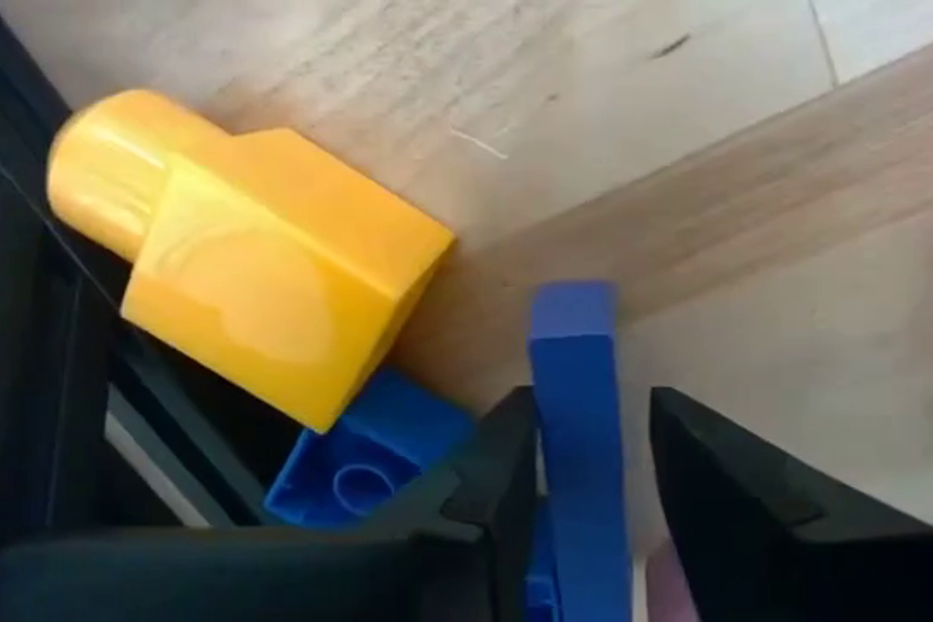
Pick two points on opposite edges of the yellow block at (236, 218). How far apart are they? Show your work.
True size ≈ 4.1 cm
Opposite edges: (162, 340), (291, 130)
Apparent size = √((291 − 162)² + (340 − 130)²) = 246 px
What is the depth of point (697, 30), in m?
0.086
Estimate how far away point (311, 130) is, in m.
0.100
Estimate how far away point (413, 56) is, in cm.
9.2
